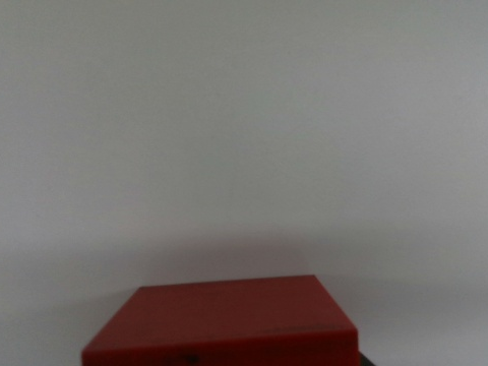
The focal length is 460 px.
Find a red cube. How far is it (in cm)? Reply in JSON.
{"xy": [261, 321], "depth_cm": 10.1}
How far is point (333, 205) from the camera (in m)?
0.131
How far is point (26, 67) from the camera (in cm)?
12.7
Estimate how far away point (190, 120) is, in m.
0.132
